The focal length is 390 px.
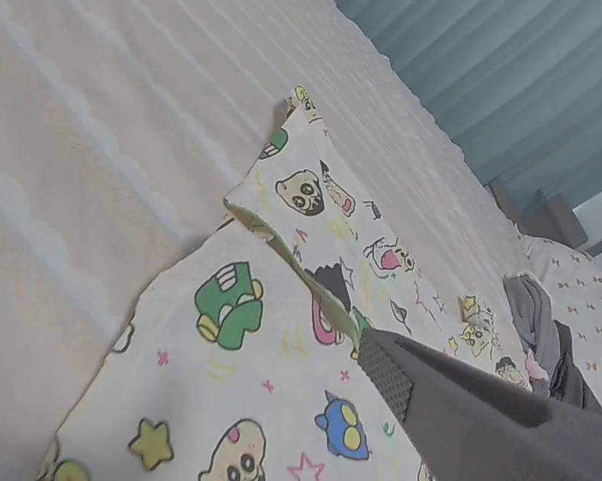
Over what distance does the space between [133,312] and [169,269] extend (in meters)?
0.027

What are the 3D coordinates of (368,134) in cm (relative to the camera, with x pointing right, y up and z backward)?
(11.2, 16.3, -62.1)

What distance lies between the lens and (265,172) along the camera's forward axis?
30.6 centimetres

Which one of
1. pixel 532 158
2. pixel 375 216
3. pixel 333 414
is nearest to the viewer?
pixel 333 414

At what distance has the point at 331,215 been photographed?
0.366 m

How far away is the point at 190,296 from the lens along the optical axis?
0.194m

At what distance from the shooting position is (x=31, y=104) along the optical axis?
0.165 metres

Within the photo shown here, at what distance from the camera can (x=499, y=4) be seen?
1304mm

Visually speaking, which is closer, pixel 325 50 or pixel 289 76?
pixel 289 76

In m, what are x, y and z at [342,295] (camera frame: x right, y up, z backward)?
(0.031, -0.041, -0.305)

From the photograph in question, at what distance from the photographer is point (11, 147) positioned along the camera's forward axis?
0.486ft

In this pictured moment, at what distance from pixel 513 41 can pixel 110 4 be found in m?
1.621

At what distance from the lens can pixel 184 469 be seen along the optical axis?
16.3 centimetres

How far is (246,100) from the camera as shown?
1.170 ft

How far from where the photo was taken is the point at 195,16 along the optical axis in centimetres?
36.5

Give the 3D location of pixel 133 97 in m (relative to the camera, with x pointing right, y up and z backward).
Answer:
(-0.112, 0.096, -0.235)

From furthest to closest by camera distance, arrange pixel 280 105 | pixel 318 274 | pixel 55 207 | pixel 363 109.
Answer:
pixel 363 109 → pixel 280 105 → pixel 318 274 → pixel 55 207

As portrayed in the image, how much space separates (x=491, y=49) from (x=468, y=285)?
1210mm

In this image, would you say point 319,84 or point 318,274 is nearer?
point 318,274

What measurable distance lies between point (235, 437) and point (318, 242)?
6.16 inches

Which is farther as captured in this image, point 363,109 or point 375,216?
point 363,109

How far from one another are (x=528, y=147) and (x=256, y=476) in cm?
194.0

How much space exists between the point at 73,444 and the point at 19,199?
10.8cm
